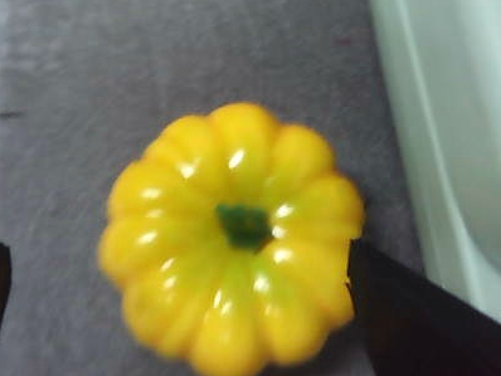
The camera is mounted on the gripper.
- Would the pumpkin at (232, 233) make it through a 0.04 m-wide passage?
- No
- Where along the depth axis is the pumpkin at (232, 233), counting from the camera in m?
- Approximately 0.156 m.
